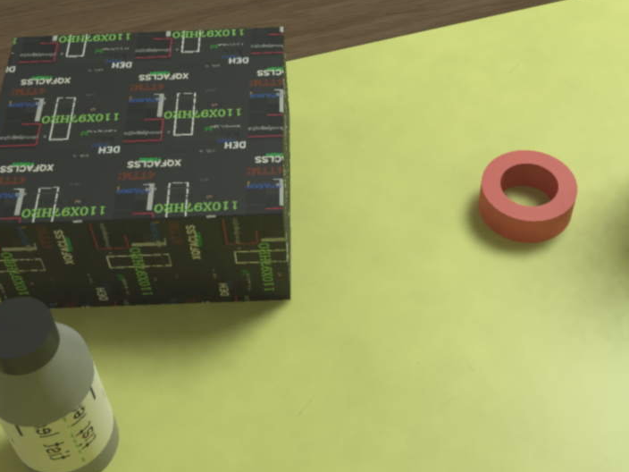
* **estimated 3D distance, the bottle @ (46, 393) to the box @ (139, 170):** 13.1 cm
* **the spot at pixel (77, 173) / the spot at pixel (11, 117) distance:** 5.8 cm
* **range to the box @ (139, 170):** 50.2 cm
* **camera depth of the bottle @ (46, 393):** 41.9 cm
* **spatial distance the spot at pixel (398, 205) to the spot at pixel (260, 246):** 10.9 cm
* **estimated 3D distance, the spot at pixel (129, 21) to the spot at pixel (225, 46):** 150.0 cm
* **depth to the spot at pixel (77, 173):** 50.2 cm
